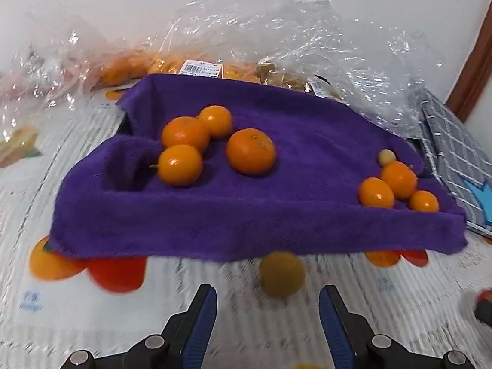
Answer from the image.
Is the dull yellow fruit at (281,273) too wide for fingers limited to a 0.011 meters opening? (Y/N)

Y

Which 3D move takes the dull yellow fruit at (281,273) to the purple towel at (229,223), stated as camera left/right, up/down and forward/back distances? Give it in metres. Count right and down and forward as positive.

[-0.030, -0.029, 0.003]

